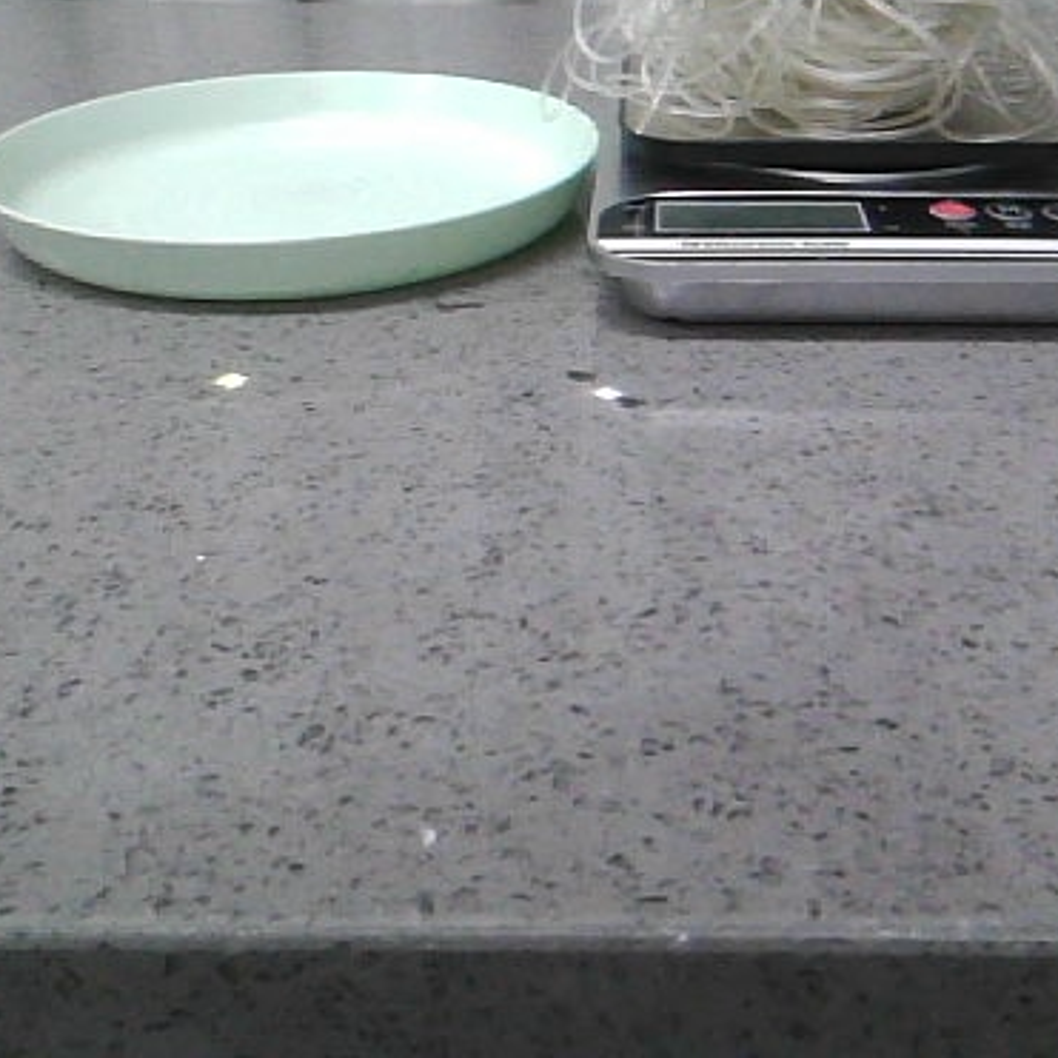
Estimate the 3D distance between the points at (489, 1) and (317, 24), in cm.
12.1
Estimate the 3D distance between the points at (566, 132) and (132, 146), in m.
0.149
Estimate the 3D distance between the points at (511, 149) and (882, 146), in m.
0.158
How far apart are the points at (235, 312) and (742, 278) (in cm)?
12.9
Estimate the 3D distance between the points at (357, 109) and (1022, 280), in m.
0.276
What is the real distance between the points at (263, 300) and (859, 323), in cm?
15.0
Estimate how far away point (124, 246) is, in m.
0.349
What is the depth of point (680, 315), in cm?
34.6
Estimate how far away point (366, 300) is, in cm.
36.3
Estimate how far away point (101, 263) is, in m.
0.355
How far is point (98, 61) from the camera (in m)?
0.850
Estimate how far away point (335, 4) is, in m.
0.820
